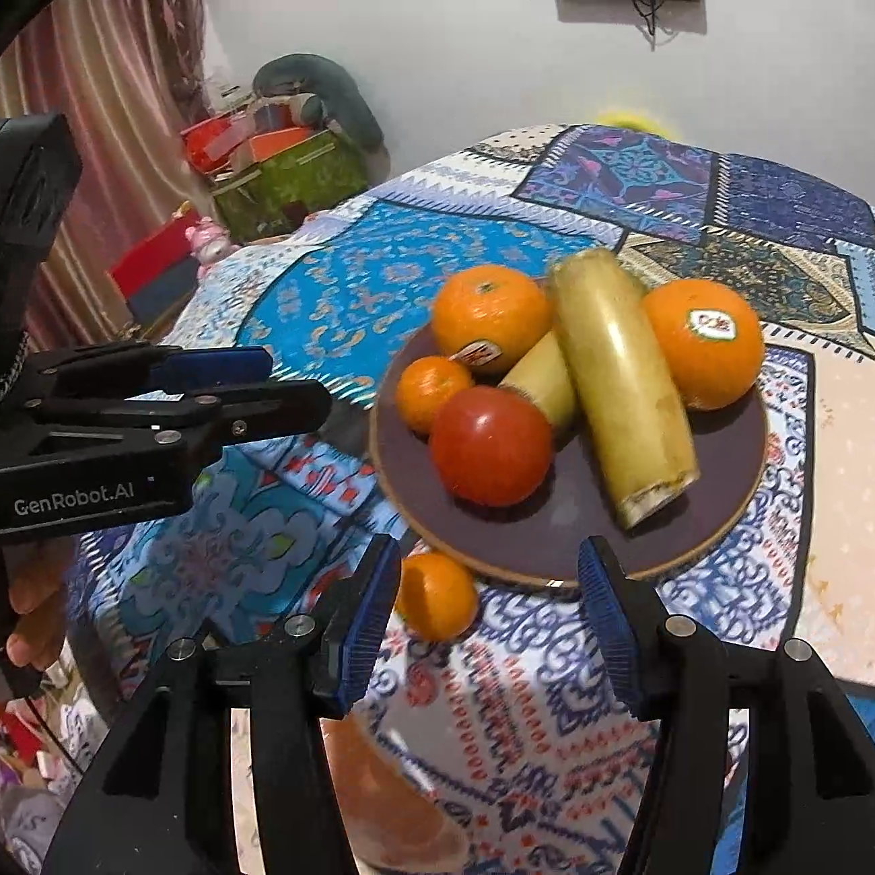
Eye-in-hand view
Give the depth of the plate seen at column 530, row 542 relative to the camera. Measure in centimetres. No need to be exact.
16cm
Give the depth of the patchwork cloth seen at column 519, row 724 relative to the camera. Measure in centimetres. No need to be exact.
12cm
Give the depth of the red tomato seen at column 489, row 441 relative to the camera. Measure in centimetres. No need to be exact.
15cm
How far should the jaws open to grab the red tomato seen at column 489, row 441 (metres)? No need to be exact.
0.05m
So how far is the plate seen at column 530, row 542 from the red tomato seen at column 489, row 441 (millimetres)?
45mm
